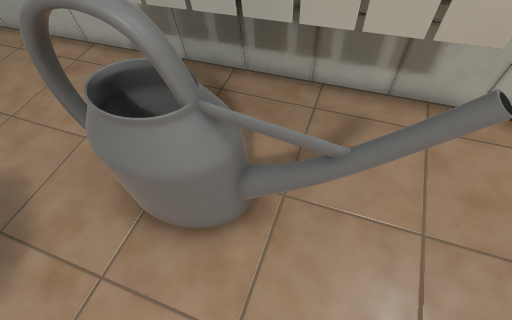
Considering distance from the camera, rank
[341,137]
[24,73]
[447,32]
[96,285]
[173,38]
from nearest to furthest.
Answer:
[447,32], [96,285], [341,137], [173,38], [24,73]

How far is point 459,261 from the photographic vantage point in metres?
0.361

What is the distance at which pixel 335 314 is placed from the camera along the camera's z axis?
0.336 m

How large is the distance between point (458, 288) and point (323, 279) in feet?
0.538

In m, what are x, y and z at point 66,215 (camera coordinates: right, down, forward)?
(-0.301, 0.088, 0.440)

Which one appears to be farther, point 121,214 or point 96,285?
point 121,214

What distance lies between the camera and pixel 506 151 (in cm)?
45.1

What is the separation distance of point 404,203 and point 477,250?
102mm

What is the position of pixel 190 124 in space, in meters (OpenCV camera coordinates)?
(-0.066, -0.036, 0.279)

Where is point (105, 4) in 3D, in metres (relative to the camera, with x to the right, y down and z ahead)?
(-0.115, -0.119, 0.213)

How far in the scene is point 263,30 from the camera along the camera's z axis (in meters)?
0.527

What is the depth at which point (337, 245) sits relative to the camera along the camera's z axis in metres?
0.383

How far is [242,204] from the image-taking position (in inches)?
15.72

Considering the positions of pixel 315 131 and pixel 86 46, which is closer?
pixel 315 131

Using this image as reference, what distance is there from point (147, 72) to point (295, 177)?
22.1 centimetres

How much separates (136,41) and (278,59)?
0.387 metres

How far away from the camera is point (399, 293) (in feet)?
1.130

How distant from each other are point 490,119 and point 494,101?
0.44 inches

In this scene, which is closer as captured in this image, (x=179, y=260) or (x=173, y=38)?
(x=179, y=260)

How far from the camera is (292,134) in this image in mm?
264

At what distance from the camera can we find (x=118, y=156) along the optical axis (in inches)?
11.76

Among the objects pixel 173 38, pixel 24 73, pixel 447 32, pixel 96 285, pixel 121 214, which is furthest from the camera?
pixel 24 73

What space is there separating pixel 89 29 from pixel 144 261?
617 mm
